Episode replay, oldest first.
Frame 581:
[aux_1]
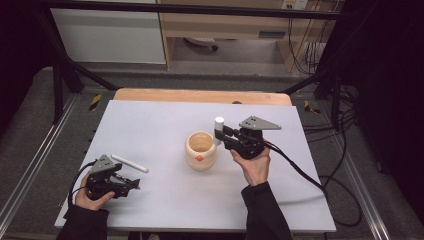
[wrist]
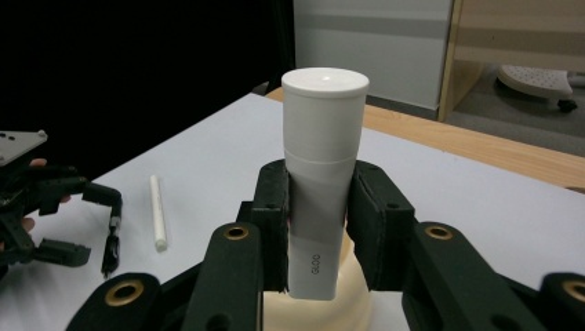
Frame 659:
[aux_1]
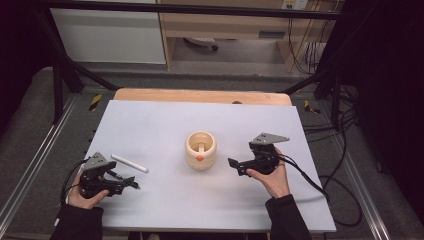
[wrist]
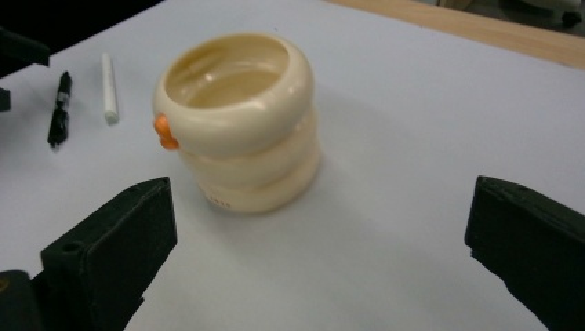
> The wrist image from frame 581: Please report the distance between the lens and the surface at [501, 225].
29.7cm
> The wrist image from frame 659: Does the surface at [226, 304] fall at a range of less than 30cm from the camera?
Yes
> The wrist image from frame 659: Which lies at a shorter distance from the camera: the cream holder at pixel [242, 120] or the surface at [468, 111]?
The cream holder at pixel [242, 120]
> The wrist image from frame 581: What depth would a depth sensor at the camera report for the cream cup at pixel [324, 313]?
17.7cm
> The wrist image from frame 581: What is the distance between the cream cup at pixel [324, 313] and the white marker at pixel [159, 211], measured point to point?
28.1cm
